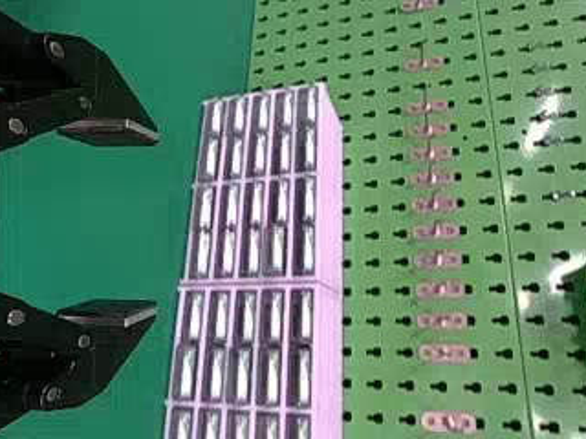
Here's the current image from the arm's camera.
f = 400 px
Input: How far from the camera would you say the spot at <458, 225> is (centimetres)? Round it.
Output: 65 centimetres
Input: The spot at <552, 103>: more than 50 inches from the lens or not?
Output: No
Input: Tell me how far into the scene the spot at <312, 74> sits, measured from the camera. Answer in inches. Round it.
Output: 33 inches
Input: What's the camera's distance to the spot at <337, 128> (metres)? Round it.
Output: 0.73 metres
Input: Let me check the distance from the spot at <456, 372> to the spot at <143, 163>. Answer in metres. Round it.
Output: 0.55 metres
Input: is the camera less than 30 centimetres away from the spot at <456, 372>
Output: No
